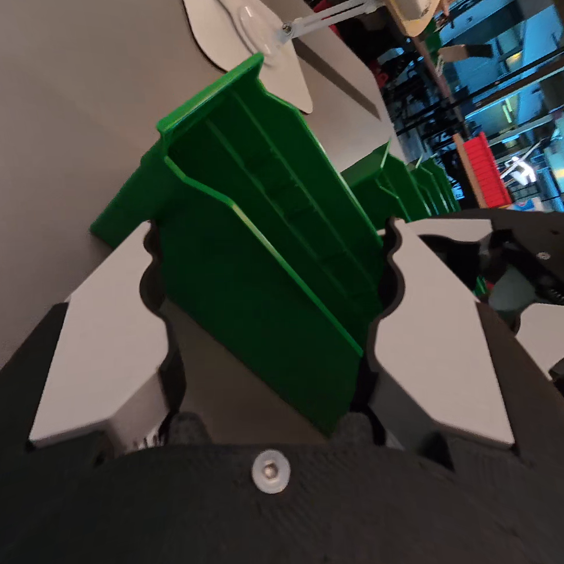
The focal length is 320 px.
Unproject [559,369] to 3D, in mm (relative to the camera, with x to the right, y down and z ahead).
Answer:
(124, 37, 153)

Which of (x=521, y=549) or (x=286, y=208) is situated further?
(x=286, y=208)

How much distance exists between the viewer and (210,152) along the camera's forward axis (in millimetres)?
201

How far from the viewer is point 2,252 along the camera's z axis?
14.3cm

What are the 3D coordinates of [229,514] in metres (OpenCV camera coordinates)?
(-0.008, 0.032, 0.048)

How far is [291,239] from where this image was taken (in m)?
0.239

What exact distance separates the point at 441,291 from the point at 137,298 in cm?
8.4

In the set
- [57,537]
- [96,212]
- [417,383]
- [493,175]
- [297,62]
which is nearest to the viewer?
[57,537]

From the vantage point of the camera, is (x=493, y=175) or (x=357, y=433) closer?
(x=357, y=433)

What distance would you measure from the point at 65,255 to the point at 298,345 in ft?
0.441

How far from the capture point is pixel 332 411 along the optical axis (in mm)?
248

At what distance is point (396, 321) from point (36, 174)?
18.8 cm

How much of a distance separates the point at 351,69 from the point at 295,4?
0.229 m

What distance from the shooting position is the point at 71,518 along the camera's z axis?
1.87 inches

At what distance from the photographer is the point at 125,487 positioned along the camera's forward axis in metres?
0.050

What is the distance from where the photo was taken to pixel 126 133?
0.207 metres

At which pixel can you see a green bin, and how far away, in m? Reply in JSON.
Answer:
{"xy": [263, 239], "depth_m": 0.134}

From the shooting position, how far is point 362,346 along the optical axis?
0.295m
